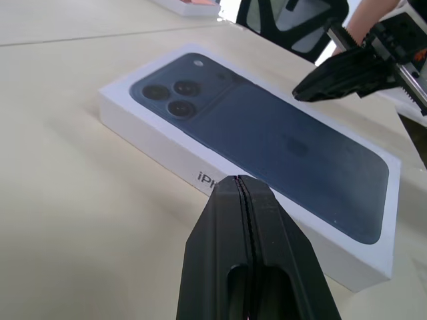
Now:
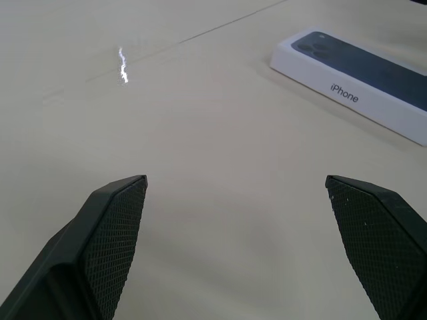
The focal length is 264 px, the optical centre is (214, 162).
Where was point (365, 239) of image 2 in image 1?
on the gripper
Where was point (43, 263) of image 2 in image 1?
on the gripper
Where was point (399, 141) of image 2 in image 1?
hidden
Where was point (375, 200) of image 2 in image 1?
on the gripper
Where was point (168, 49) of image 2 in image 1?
out of view
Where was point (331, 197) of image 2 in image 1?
on the gripper
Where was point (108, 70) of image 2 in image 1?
out of view
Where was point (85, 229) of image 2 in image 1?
on the gripper
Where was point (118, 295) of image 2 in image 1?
on the gripper
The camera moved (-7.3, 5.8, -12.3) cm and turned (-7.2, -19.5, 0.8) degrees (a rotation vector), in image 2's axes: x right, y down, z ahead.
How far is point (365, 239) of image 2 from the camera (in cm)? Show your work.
In image 1: it moves with the camera, so can't triangulate
Estimated depth: about 7.7 cm
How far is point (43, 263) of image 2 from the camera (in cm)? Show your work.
In image 1: it moves with the camera, so can't triangulate
Estimated depth: about 5.6 cm
